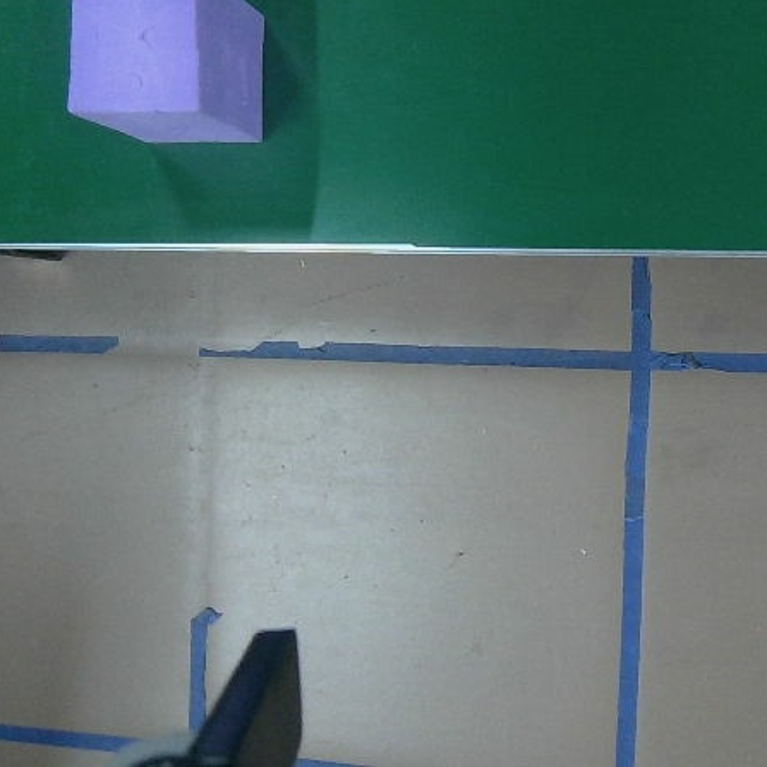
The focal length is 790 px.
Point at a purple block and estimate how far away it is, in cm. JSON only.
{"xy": [162, 74], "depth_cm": 30.8}
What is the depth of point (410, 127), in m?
0.362
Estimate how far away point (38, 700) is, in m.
0.485
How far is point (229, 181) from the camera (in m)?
0.376
